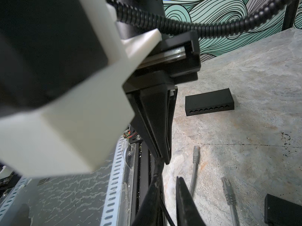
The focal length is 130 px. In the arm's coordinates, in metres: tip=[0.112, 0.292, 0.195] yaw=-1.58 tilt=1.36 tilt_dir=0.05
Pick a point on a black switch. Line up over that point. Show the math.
Black switch: pixel (209, 100)
Where the gripper would land: (165, 183)
Error right in the picture ≈ 0.096 m
Error up in the picture ≈ 0.282 m
Picture right, in the arm's axes = (cos(yaw), sin(yaw)) = (cos(-1.58), sin(-1.58)) = (-0.009, -1.000)
Picture up, in the arm's axes = (-sin(yaw), cos(yaw)) = (1.000, -0.009)
Move = error right × picture right + error up × picture up = 0.096 × (-0.009, -1.000) + 0.282 × (1.000, -0.009) = (0.281, -0.099) m
Target = tip + move = (0.112, 0.292) + (0.281, -0.099) = (0.393, 0.193) m
Distance to move = √(0.281² + (-0.099)²) = 0.298 m
Lined up already (within 0.02 m)? 0.298 ≥ 0.02, so no
